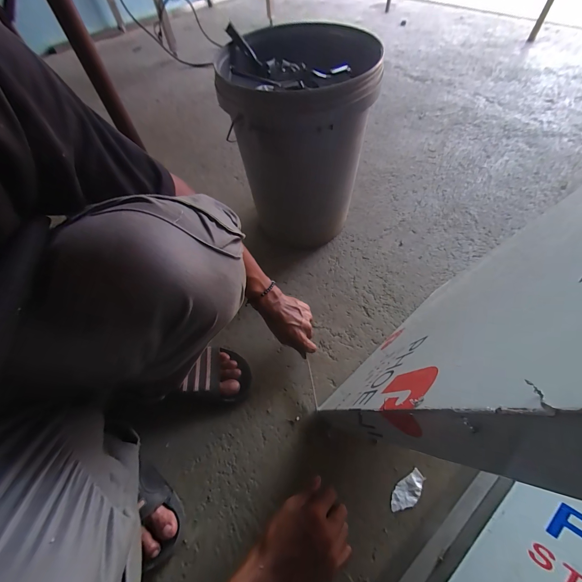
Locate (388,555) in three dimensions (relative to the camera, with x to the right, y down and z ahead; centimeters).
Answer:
(15.1, 41.0, 41.8)

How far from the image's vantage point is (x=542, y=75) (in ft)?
3.810

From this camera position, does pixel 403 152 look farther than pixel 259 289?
Yes

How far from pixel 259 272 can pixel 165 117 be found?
123.6 cm

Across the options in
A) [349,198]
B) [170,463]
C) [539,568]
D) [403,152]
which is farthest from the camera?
[403,152]

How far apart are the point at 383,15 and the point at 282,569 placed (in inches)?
109.71

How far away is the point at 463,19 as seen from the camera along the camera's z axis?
1.557 metres

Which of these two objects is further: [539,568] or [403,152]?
[403,152]

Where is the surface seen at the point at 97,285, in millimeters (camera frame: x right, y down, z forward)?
(-144, -4, 200)

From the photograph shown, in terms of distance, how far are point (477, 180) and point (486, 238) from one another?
0.249 m

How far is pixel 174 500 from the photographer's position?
1.482ft

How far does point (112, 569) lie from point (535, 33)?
7.633 ft

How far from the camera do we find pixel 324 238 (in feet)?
2.620

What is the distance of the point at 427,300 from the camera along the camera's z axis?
64.5 centimetres

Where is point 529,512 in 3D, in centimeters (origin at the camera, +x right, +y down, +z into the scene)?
(30.0, 27.9, 34.1)

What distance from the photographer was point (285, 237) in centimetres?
82.6

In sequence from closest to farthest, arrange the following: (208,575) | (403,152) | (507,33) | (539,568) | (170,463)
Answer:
1. (539,568)
2. (208,575)
3. (170,463)
4. (403,152)
5. (507,33)

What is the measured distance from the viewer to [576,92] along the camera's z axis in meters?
1.077

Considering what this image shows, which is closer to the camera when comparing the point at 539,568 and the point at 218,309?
the point at 218,309

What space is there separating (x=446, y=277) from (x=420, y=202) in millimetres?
271

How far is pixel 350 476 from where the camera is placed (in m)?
0.471

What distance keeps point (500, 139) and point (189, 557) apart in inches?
55.60

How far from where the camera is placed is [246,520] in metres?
0.446
